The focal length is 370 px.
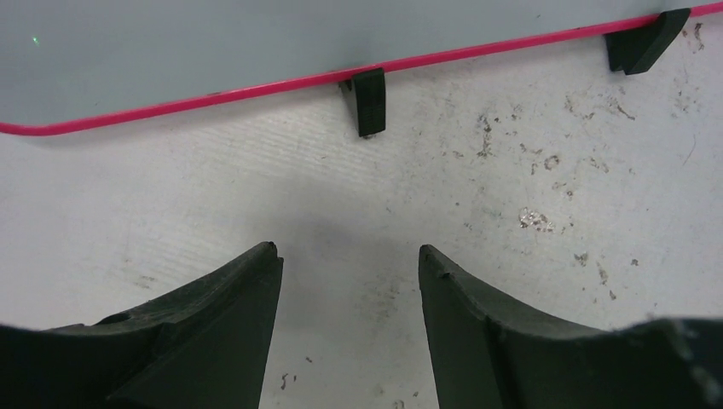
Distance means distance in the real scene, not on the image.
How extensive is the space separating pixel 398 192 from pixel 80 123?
0.482 feet

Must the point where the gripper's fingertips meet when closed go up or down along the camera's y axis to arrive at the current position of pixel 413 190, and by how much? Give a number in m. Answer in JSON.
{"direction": "up", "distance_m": 0.026}

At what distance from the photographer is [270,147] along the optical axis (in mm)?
175

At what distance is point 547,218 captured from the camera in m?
0.195

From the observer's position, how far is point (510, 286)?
0.196 metres

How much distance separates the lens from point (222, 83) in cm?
17.0

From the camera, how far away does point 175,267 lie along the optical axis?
17.4cm

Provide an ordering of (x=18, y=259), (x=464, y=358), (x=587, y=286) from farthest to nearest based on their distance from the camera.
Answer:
(x=587, y=286), (x=18, y=259), (x=464, y=358)

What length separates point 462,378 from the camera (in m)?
0.082

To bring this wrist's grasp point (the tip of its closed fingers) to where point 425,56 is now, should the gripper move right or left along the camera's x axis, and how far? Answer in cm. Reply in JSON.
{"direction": "right", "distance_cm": 3.3}

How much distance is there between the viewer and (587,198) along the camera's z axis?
19.7 centimetres

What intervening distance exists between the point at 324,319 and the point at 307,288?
0.018 m

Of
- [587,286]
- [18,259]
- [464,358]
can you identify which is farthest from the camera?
[587,286]

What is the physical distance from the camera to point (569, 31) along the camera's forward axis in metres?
0.163

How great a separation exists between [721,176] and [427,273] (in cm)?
20.3

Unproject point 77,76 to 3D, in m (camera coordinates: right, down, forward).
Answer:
(-0.126, -0.059, 0.162)

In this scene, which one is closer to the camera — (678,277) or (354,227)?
(354,227)

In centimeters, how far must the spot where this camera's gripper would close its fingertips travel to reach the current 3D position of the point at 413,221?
5.0

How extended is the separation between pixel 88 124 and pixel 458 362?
0.577 feet

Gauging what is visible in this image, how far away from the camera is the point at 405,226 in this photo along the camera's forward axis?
0.186 metres

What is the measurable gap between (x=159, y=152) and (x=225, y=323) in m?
0.114

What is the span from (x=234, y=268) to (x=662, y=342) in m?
0.101

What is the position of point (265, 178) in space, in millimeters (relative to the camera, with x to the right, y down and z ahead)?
(-45, -15, 176)

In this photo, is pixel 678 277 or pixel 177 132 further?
pixel 678 277

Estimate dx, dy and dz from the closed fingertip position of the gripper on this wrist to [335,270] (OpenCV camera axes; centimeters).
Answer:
(-0.7, 1.4, 3.4)

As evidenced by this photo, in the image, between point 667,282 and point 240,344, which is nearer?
point 240,344

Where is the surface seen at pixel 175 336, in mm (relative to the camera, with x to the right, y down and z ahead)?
(-33, 23, 65)
